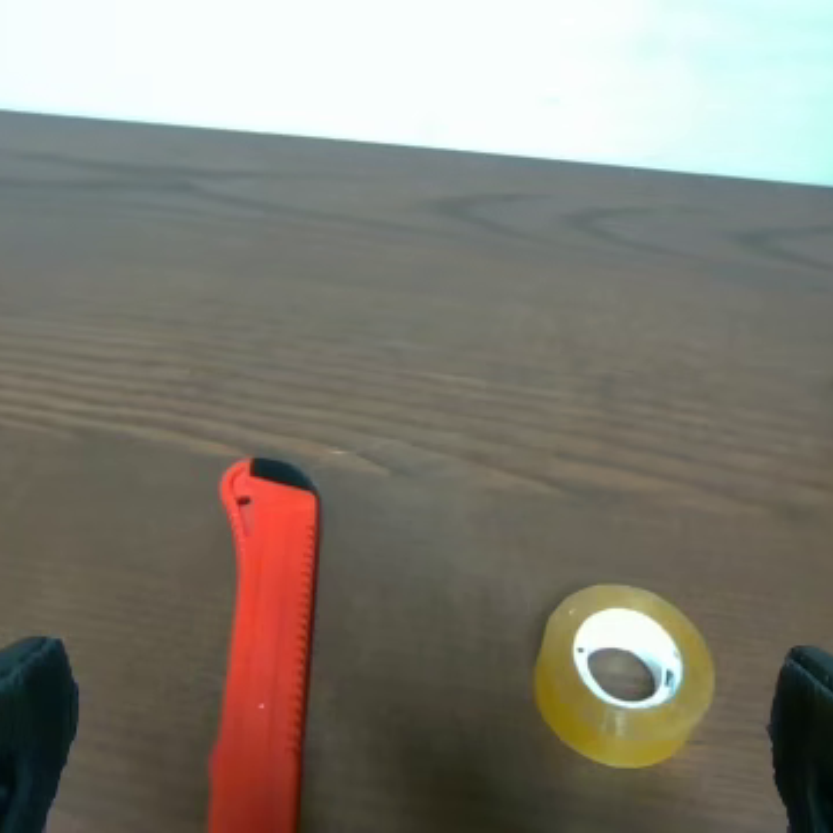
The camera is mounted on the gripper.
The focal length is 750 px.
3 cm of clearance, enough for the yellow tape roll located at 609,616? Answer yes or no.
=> no
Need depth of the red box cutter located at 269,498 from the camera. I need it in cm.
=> 28.1 cm
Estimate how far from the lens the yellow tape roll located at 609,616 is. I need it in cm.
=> 25.2 cm
